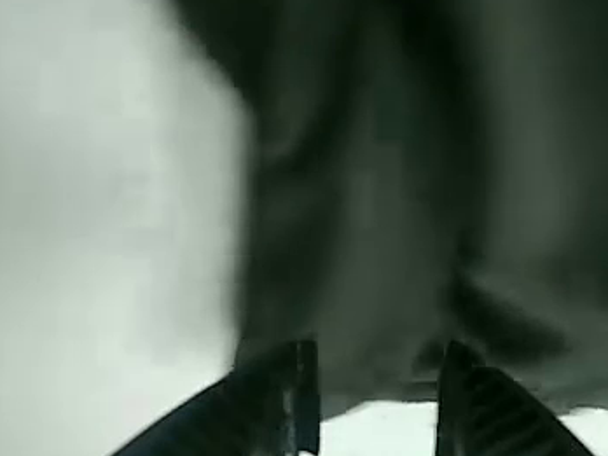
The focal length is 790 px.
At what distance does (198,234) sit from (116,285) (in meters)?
0.023

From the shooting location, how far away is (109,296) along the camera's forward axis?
0.623ft

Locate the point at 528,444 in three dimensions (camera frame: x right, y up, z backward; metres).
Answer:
(0.030, -0.029, -0.104)

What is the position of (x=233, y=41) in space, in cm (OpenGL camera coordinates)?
(-1.5, 4.1, -17.8)

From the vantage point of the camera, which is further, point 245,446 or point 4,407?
point 4,407

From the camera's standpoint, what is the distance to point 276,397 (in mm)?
120

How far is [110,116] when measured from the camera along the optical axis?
0.181 m

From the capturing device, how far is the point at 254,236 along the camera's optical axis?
0.187 metres

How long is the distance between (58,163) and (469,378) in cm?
10.8

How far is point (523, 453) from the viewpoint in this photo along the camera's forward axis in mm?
102

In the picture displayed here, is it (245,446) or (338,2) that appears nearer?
(245,446)

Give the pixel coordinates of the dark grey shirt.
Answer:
[519, 149]

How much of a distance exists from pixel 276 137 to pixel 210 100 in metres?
0.018

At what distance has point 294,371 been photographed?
5.06 inches

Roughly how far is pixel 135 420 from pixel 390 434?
0.209ft

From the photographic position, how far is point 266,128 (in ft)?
0.590

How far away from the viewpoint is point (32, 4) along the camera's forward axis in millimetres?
176
